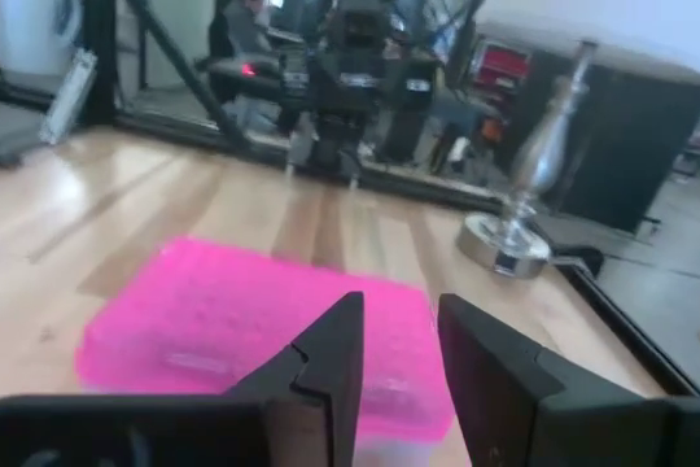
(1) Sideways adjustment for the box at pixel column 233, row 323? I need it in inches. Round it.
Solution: left by 3 in
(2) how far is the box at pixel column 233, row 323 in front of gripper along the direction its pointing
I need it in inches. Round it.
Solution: 5 in
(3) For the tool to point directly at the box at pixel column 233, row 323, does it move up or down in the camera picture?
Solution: down
